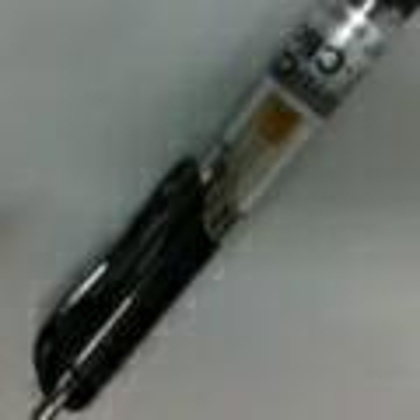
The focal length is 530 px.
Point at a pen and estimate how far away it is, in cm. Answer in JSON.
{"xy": [96, 327], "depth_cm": 9.4}
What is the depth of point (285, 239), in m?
0.10
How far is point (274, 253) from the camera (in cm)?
9.8
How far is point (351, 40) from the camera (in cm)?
7.5
